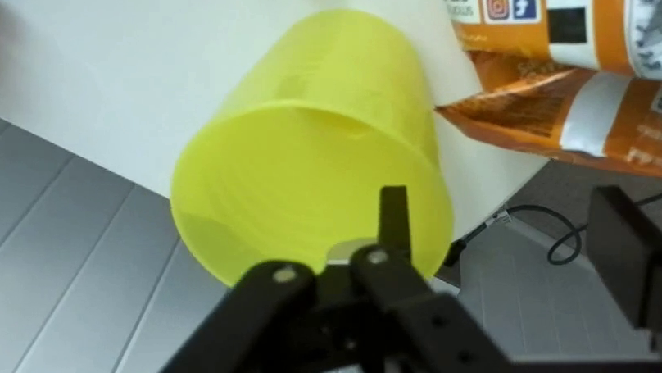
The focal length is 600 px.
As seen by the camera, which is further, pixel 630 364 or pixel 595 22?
pixel 595 22

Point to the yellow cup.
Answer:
(320,157)

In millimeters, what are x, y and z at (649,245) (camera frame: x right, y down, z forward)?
(69, 13, 125)

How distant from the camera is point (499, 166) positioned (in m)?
0.243

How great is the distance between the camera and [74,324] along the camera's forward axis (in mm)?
655

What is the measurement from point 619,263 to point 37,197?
0.710 m

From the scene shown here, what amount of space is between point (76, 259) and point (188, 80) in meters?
0.527

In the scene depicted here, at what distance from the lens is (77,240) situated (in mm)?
713

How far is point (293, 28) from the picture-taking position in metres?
0.206

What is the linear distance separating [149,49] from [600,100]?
162 mm

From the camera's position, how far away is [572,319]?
3.407ft

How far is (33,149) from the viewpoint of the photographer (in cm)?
76.3

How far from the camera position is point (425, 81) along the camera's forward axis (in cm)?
21.8

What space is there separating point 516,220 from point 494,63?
3.285ft

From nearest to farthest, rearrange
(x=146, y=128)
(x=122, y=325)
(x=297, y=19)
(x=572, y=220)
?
(x=297, y=19) < (x=146, y=128) < (x=122, y=325) < (x=572, y=220)

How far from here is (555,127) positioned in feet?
0.596

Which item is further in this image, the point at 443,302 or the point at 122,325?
the point at 122,325

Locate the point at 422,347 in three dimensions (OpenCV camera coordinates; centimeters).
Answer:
(1.4, 2.4, 9.0)
